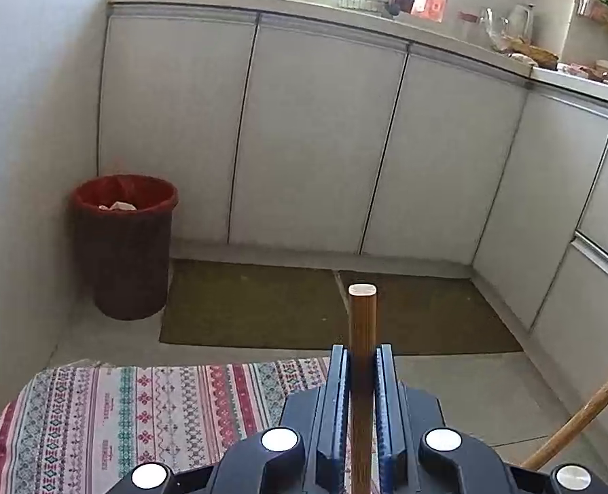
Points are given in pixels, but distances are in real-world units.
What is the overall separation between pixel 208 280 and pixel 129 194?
0.33m

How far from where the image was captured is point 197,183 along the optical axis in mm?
1127

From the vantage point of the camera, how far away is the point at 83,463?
37.0 cm

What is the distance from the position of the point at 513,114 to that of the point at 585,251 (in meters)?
0.50

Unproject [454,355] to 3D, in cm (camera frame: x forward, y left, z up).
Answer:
(104.0, -39.7, -29.0)

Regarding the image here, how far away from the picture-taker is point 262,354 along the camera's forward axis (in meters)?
0.96

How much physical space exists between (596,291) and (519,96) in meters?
0.64

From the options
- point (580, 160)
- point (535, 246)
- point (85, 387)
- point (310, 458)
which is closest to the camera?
point (310, 458)

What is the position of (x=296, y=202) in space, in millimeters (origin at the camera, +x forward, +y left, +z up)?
(1191, 22, 125)

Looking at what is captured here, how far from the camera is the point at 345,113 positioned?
1.07 m

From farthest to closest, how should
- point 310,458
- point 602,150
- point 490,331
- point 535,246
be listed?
1. point 490,331
2. point 535,246
3. point 602,150
4. point 310,458

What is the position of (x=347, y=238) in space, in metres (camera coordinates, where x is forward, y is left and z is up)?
(1.266, -0.131, 0.027)

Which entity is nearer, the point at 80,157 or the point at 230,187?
the point at 80,157

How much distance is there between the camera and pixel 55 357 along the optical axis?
82.1cm

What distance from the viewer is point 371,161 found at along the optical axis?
1.15 meters

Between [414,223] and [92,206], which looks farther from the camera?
[414,223]

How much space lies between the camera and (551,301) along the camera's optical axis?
94.0 cm

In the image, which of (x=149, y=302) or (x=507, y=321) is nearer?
(x=149, y=302)

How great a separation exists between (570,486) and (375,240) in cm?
123.9

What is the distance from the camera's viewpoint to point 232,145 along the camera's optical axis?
42.78 inches

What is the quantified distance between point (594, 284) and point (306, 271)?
0.83m

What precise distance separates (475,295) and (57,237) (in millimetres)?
1252

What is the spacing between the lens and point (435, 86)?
105.6cm
